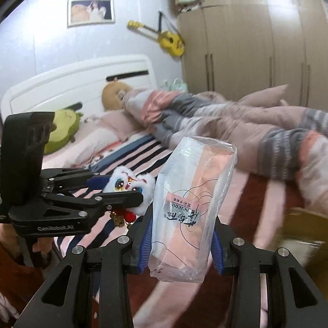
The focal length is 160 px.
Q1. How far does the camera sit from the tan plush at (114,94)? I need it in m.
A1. Around 1.123 m.

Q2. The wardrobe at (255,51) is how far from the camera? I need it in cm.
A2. Depth: 123.6 cm.

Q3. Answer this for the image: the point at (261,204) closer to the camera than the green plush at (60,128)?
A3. Yes

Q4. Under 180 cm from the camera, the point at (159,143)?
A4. Yes

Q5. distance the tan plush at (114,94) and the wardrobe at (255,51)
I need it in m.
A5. Roughly 1.655 m in a straight line.

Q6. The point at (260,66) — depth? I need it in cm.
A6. Its depth is about 131.3 cm.

